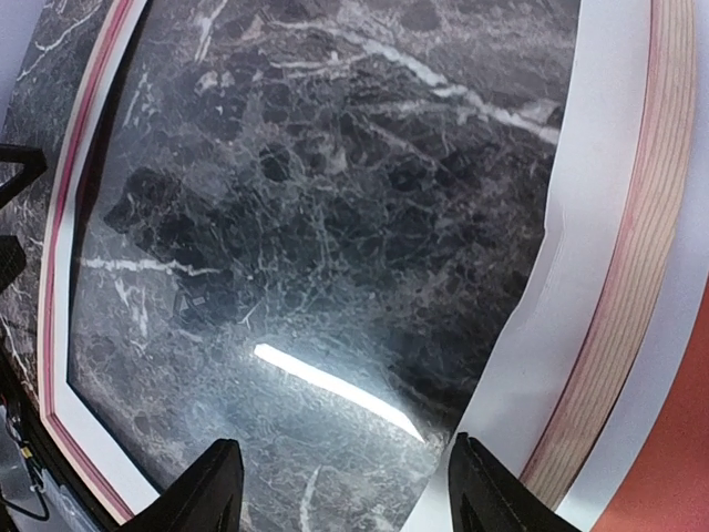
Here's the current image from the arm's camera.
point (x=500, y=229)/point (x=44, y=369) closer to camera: Point (x=500, y=229).
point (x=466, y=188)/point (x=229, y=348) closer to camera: Point (x=466, y=188).
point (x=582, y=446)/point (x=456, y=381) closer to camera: Point (x=582, y=446).
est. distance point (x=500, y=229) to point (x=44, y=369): 331 mm.
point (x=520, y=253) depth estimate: 112 mm.
